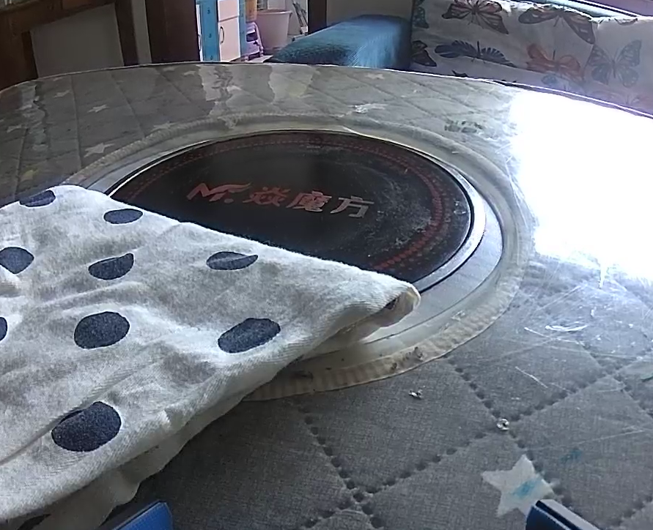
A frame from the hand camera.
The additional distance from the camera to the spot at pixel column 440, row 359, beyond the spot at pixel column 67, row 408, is 5.5cm.
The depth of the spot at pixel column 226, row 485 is 15.4cm.
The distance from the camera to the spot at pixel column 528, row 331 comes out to 21.5cm.
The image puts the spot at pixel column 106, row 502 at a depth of 13.5cm.
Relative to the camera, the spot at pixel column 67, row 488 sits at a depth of 12.2cm.
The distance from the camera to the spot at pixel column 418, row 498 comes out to 14.9cm.
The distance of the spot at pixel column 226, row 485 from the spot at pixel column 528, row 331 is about 13.7cm.
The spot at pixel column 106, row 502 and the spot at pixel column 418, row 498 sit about 9.2cm from each other.
